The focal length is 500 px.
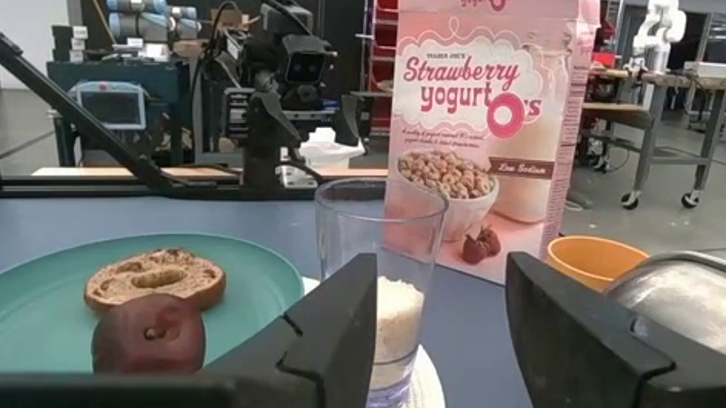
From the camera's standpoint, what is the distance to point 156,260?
470mm

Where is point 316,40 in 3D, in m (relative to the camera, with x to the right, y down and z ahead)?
(-0.055, -0.194, 0.582)

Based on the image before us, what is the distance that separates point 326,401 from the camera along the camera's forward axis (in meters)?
0.062

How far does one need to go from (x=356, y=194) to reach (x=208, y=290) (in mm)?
169

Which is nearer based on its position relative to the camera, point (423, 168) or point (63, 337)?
point (63, 337)

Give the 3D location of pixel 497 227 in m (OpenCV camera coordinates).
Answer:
(0.141, 0.024, 0.511)

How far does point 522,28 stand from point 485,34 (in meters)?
0.037

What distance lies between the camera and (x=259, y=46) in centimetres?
61.6

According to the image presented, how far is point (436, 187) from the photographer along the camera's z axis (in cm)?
54.5

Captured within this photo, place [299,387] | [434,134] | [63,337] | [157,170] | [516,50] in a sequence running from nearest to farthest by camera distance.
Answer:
[299,387] < [63,337] < [516,50] < [434,134] < [157,170]

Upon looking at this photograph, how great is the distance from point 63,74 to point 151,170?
2.173 meters

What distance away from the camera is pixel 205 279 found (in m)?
0.444

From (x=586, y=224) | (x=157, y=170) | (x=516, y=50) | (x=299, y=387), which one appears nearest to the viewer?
(x=299, y=387)

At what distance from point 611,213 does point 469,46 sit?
10.763 ft

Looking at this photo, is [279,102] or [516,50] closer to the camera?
[516,50]

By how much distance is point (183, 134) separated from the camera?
282.4 cm

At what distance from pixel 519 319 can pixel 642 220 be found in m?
3.640

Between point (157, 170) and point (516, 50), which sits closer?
point (516, 50)

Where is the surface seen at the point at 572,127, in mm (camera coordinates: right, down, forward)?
(205, -75, 469)

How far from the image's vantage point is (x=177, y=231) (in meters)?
0.617

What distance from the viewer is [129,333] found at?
292 millimetres

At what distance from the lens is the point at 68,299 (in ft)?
1.398

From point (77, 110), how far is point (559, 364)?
732 millimetres
